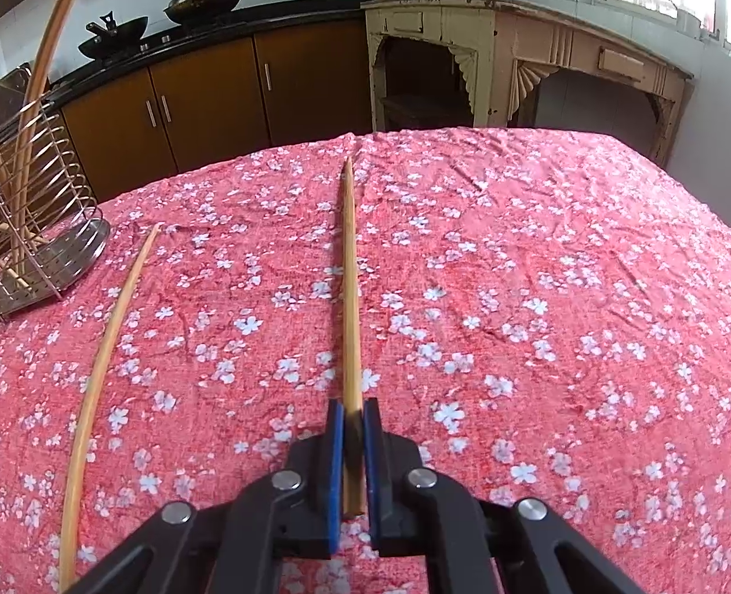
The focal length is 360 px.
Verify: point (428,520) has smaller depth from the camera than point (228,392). Yep.
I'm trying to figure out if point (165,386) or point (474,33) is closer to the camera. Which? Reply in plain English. Weighing point (165,386) against point (474,33) for camera distance, the nearer is point (165,386).
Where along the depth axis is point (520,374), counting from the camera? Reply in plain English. Point (520,374) sits 5.4 in from the camera.
